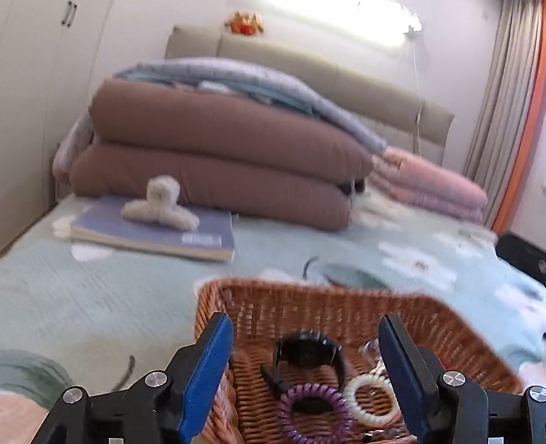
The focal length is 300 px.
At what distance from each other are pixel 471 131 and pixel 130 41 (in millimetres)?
2559

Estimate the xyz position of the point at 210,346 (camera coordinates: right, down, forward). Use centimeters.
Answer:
(-2.2, 4.2, 9.6)

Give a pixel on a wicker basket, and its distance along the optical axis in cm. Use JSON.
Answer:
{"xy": [236, 302], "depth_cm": 27.8}

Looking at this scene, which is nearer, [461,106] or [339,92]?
[339,92]

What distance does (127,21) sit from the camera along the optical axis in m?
1.43

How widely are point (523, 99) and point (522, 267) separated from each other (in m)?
2.35

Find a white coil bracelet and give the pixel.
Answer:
[372,400]

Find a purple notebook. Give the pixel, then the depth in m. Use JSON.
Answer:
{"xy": [157, 235], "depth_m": 0.441}

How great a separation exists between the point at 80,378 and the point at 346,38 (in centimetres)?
207.6

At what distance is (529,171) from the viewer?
5.209 feet

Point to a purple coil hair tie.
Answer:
(314, 418)

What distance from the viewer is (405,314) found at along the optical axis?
324 millimetres

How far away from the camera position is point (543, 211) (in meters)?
1.45

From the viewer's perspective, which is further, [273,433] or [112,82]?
[112,82]

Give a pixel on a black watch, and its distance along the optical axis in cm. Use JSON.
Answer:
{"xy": [309, 353], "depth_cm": 23.4}

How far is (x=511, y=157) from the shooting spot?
1657mm

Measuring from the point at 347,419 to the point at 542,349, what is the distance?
18.64 inches

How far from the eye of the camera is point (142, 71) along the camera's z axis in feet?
1.97

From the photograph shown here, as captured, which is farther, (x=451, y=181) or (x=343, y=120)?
(x=451, y=181)

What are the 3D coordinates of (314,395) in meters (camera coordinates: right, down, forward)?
(0.027, 0.122, 0.189)

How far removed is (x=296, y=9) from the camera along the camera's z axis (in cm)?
157.1

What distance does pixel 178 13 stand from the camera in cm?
147.7
